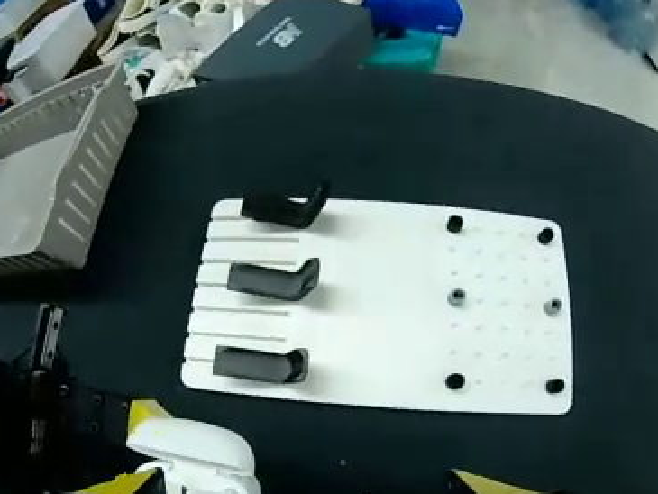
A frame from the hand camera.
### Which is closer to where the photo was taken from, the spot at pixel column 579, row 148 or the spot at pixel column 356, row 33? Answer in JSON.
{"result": "spot at pixel column 579, row 148"}

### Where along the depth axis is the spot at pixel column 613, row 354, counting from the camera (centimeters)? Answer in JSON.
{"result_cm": 24.4}

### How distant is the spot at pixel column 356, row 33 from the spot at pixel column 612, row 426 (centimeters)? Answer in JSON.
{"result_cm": 74.9}

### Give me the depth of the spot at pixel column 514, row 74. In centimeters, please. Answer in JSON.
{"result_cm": 149.3}

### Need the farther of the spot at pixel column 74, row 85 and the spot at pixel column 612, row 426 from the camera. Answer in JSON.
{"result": "spot at pixel column 74, row 85"}

